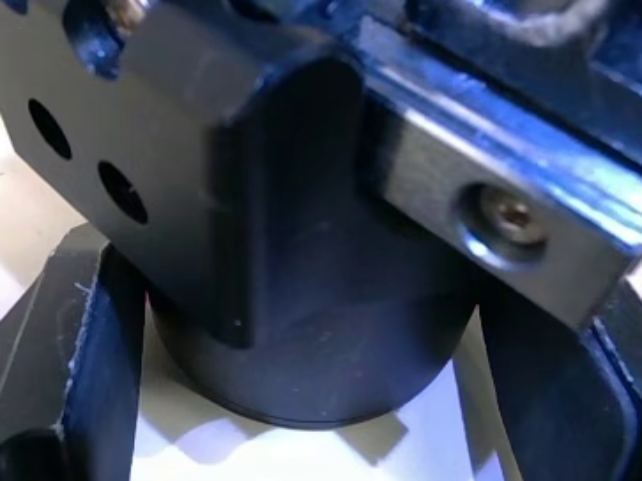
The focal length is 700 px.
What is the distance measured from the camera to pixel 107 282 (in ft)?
0.23

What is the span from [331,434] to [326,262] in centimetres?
4.2

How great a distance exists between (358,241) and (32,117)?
3.1 centimetres

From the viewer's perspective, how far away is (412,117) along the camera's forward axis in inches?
1.91

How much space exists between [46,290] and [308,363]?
0.03 meters

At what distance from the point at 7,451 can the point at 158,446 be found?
0.112 ft

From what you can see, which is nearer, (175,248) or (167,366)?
(175,248)

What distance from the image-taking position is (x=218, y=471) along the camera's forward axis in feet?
0.29

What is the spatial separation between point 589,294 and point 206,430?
0.06 meters

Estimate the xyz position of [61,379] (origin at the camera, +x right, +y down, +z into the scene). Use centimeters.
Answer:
(-2.3, 1.2, 6.0)

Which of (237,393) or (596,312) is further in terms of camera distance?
(237,393)

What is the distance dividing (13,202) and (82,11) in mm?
65

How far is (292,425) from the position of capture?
3.52 inches

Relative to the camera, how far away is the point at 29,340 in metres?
0.06

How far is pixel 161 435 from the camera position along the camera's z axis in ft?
0.29

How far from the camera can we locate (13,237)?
0.10m

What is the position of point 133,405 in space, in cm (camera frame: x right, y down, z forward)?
(-2.0, 1.8, 7.6)

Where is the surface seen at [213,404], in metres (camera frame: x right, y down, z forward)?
(-0.014, 0.021, 0.092)

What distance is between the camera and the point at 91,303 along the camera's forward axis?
66 mm

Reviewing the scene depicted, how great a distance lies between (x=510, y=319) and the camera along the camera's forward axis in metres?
0.08

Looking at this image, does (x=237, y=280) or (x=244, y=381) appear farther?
(x=244, y=381)
